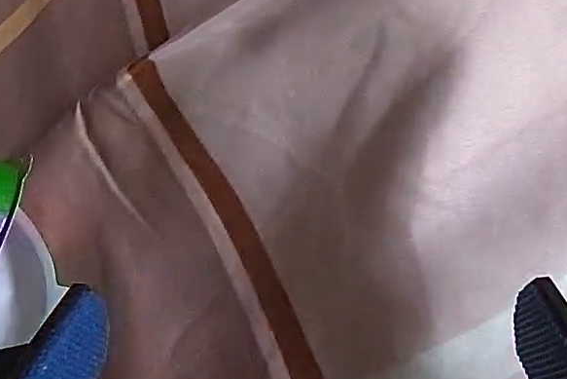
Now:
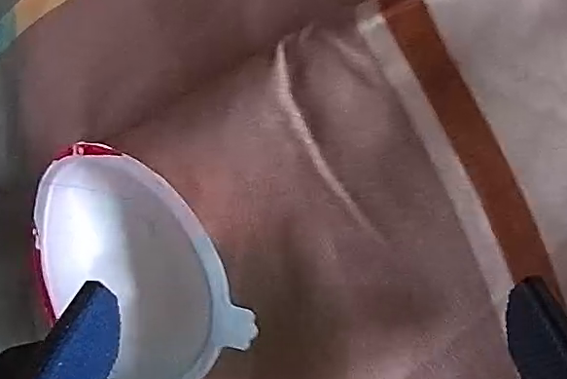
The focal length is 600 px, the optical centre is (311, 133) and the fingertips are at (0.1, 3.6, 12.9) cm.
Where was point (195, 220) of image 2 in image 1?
[39, 237]
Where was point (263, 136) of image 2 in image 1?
[76, 169]
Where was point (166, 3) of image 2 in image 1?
[25, 79]
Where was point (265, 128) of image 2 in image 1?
[76, 163]
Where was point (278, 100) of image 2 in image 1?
[81, 142]
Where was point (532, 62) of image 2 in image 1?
[218, 93]
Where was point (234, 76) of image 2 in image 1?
[56, 128]
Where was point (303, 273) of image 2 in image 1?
[110, 266]
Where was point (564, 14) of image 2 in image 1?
[236, 54]
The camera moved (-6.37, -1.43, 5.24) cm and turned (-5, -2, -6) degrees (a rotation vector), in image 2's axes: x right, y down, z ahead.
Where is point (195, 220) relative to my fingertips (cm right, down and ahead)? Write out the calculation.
In image 1: (39, 237)
Lens distortion: too large to triangulate
Depth by eye ~ 14.4 cm
Right of the camera = (x - centre x) * depth / focal length = (195 - 311) * 14.4 / 600 = -2.8 cm
Down from the camera = (y - centre y) * depth / focal length = (220 - 133) * 14.4 / 600 = 2.1 cm
Offset = (right, down, depth) - fingertips = (-2.8, 2.1, 14.4) - (0.1, 3.6, 12.9) = (-2.9, -1.5, 1.5) cm
Would closing now pinch that exact spot? no
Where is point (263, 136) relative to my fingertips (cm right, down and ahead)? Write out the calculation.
In image 1: (76, 169)
Lens distortion: too large to triangulate
Depth by eye ~ 14.9 cm
Right of the camera = (x - centre x) * depth / focal length = (263 - 311) * 14.9 / 600 = -1.2 cm
Down from the camera = (y - centre y) * depth / focal length = (136 - 133) * 14.9 / 600 = 0.1 cm
Offset = (right, down, depth) - fingertips = (-1.2, 0.1, 14.9) - (0.1, 3.6, 12.9) = (-1.3, -3.5, 2.0) cm
Would closing now pinch that exact spot? no
